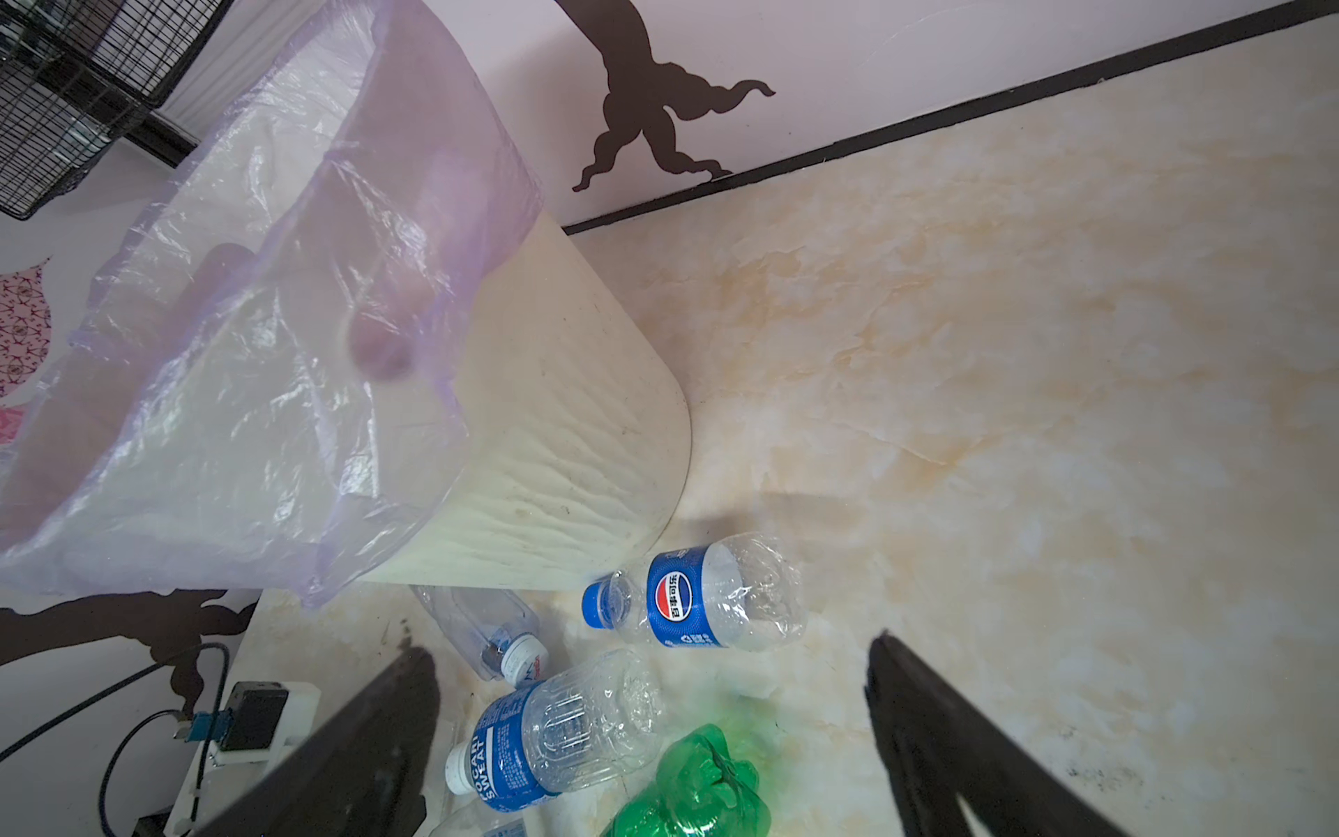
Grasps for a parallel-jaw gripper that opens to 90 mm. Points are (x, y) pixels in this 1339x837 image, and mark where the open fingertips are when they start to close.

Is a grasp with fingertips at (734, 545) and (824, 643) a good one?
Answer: No

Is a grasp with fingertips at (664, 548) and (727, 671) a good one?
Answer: No

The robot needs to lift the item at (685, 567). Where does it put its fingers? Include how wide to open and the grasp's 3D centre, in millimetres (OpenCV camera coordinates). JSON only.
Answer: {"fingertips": [[754, 676], [757, 516]], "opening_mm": 86, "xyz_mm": [65, 112, 288]}

